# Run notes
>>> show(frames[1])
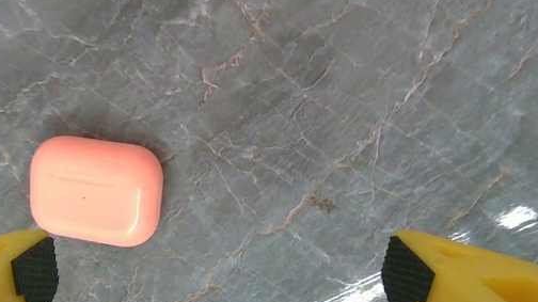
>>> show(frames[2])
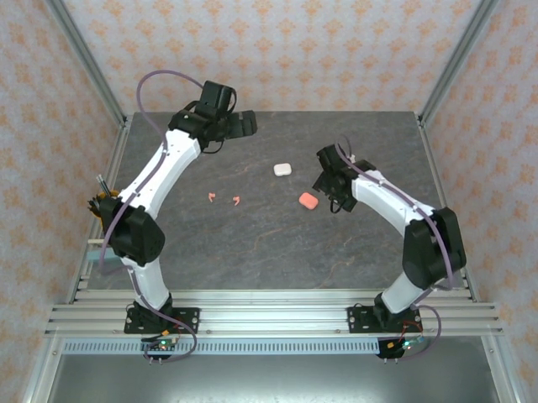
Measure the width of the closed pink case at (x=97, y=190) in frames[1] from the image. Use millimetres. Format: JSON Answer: {"value_mm": 59}
